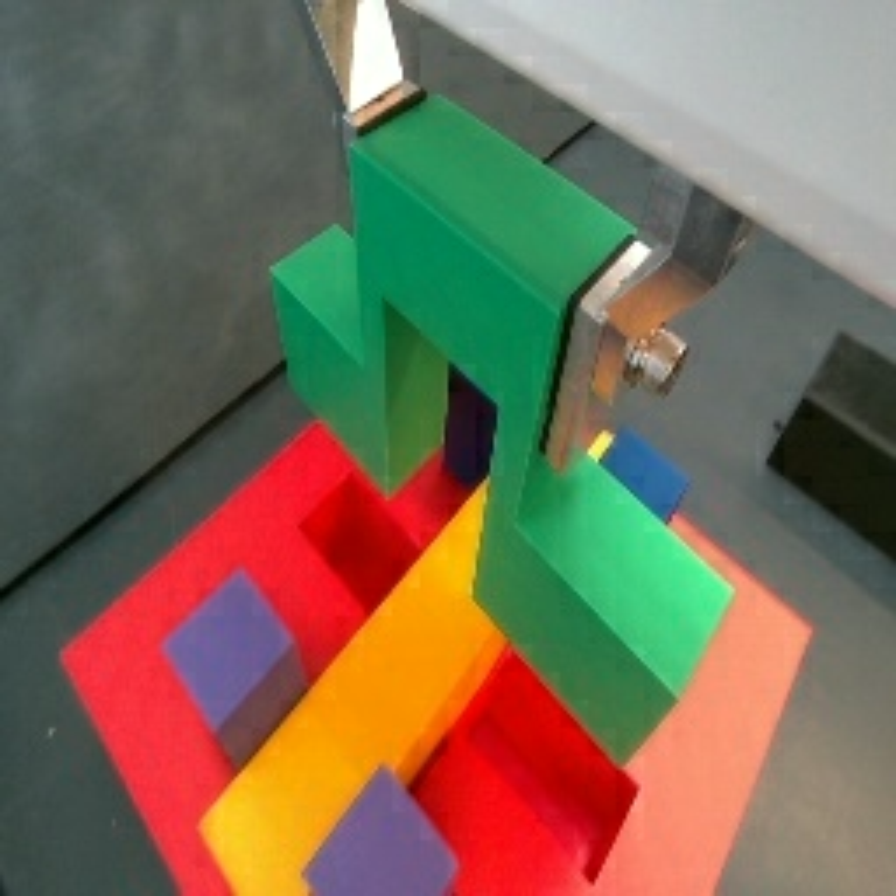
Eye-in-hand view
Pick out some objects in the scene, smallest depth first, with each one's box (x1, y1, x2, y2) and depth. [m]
purple block: [304, 766, 458, 896]; 0.146 m
purple block: [164, 570, 308, 766]; 0.170 m
yellow block: [200, 490, 504, 896]; 0.195 m
red board: [63, 427, 466, 892]; 0.209 m
blue block: [602, 427, 690, 522]; 0.213 m
red board: [416, 522, 808, 896]; 0.240 m
black block: [770, 332, 896, 560]; 0.318 m

